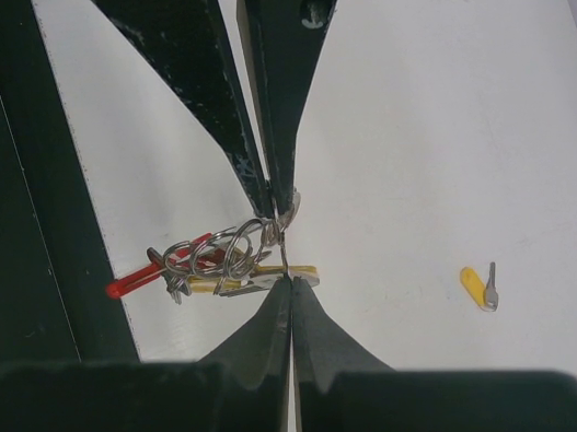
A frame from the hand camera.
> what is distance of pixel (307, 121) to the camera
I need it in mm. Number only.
403
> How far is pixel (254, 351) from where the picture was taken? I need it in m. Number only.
0.084
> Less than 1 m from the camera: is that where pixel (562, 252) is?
Yes.
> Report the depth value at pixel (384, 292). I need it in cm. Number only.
40.4
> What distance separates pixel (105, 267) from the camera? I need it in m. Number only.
0.309
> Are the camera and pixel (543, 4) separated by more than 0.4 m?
Yes.
